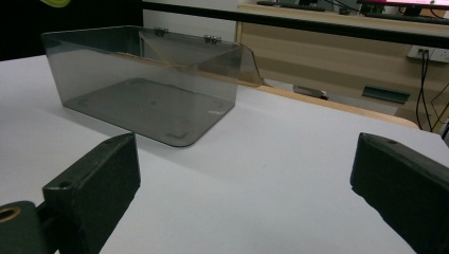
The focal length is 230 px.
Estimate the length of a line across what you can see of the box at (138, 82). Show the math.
True size ≈ 25.9 cm
Opposite edges: (50, 66), (235, 100)
Size in pixels = √((235 − 50)² + (100 − 66)²) = 188 px
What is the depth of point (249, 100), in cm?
41.2
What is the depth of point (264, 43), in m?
1.436
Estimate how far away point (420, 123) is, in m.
1.228
